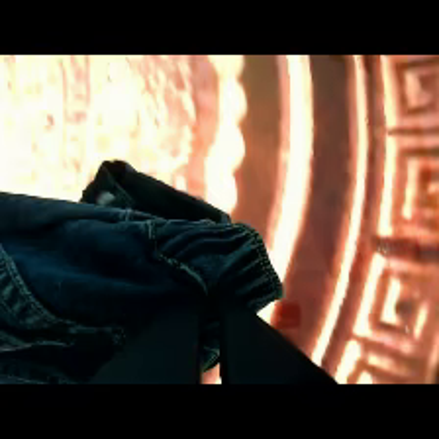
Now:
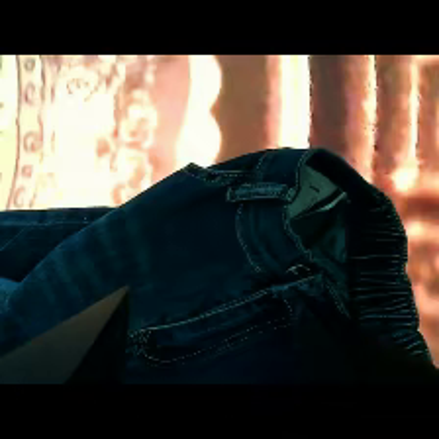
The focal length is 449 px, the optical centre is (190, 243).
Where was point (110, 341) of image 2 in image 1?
on the gripper
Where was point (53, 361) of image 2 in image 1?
on the gripper
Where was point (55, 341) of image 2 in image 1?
on the gripper
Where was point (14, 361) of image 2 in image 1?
on the gripper
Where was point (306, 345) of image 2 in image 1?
on the gripper
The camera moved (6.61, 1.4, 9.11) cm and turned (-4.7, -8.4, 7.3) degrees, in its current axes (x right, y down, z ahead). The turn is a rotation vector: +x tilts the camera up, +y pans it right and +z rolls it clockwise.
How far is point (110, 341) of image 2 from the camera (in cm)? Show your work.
Match in image 1: it moves with the camera, so can't triangulate
Depth by eye ≈ 14.4 cm
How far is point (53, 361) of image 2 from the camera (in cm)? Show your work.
Match in image 1: it moves with the camera, so can't triangulate
Depth by eye ≈ 10.9 cm
